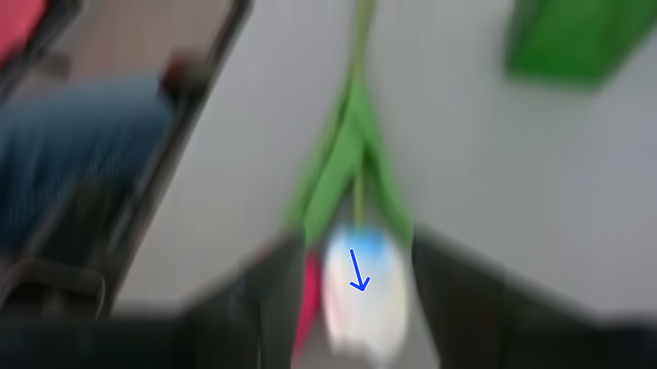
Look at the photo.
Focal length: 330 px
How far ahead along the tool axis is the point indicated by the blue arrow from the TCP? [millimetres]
14 mm

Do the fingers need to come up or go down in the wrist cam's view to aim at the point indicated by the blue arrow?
down

